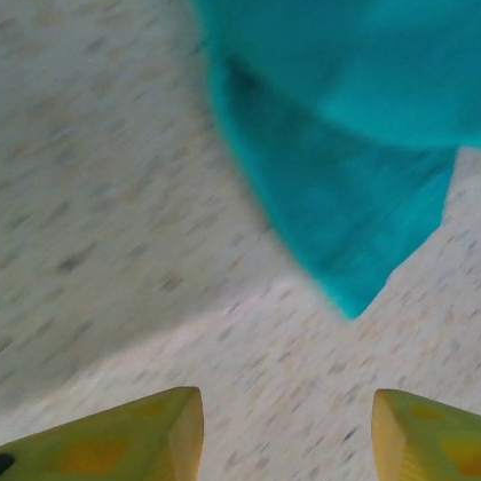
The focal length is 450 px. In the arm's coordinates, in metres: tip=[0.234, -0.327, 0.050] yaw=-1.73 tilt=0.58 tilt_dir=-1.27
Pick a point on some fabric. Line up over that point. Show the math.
Fabric: pixel (353, 80)
Where the gripper would land: (220, 346)
Error right in the picture ≈ 0.025 m
Error up in the picture ≈ 0.069 m
Picture right, in the arm's axes = (cos(yaw), sin(yaw)) = (cos(-1.73), sin(-1.73)) = (-0.159, -0.987)
Picture up, in the arm's axes = (-sin(yaw), cos(yaw)) = (0.987, -0.159)
Move = error right × picture right + error up × picture up = 0.025 × (-0.159, -0.987) + 0.069 × (0.987, -0.159) = (0.064, -0.036) m
Goal = tip + move = (0.234, -0.327) + (0.064, -0.036) = (0.298, -0.363) m
Distance to move = √(0.064² + (-0.036)²) = 0.073 m
Lined up before the move (within 0.02 m)? 0.073 ≥ 0.02, so no
